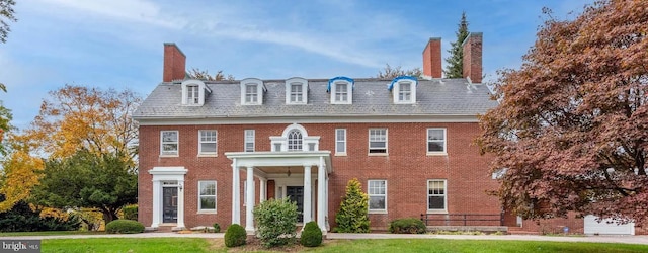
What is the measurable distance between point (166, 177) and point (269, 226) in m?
9.39

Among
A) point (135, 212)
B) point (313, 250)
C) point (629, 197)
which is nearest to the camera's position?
point (629, 197)

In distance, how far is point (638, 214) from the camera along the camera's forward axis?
1205 cm

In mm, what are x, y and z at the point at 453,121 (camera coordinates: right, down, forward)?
(6287, -222, 24250)

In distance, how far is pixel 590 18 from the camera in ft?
46.1

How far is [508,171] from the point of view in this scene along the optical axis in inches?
560

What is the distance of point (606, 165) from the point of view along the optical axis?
13.3m

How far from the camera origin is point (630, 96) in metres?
12.4

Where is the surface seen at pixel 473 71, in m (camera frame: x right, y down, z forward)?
(8.04, -2.97, 26.80)

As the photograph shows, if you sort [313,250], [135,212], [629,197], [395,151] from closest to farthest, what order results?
[629,197], [313,250], [395,151], [135,212]

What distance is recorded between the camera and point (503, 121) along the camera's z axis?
15.3 metres

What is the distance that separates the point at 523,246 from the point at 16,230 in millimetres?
32264

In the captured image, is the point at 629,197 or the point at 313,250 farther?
the point at 313,250

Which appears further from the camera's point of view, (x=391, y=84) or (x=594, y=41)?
(x=391, y=84)

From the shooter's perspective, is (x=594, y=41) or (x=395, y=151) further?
(x=395, y=151)

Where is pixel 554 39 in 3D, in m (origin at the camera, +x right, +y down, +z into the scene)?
(6.83, -2.57, 14.77)

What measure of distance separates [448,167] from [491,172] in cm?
904

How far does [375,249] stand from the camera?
16609 millimetres

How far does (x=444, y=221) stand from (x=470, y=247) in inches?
283

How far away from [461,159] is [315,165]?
8.67m

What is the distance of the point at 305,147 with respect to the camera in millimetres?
23125

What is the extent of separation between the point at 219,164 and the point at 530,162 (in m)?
15.8

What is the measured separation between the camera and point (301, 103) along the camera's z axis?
25.3 m
